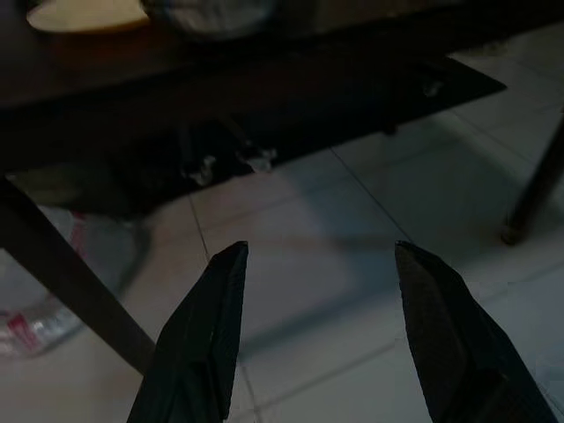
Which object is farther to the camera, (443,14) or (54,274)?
(54,274)

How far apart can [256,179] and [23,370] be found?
777mm

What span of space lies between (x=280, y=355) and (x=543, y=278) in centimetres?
64.6

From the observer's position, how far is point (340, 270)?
3.033 feet

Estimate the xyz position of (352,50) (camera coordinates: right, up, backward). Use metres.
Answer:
(0.071, 0.158, -0.363)

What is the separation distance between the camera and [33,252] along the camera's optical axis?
420 mm

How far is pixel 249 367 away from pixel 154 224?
20.98 inches

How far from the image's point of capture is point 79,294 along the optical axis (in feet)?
1.65

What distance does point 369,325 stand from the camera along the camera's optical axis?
0.82m

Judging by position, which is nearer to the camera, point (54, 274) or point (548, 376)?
point (54, 274)

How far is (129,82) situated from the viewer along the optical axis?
31.5 cm

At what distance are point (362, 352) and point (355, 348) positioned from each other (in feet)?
0.06

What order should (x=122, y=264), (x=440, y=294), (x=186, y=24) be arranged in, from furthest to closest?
1. (x=122, y=264)
2. (x=186, y=24)
3. (x=440, y=294)

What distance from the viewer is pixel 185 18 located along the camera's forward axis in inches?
12.39

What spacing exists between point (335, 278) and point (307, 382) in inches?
10.07

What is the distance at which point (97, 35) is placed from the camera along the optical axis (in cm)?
39.8

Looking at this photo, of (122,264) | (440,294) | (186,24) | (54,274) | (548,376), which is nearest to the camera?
(440,294)

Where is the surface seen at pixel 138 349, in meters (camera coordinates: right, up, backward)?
(-0.263, -0.260, -0.662)

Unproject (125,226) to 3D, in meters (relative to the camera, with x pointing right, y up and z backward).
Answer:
(-0.429, -0.049, -0.989)

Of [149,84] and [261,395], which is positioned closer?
[149,84]

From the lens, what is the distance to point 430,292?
0.09 metres

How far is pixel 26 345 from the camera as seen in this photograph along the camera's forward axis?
849mm

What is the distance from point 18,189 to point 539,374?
3.019 feet
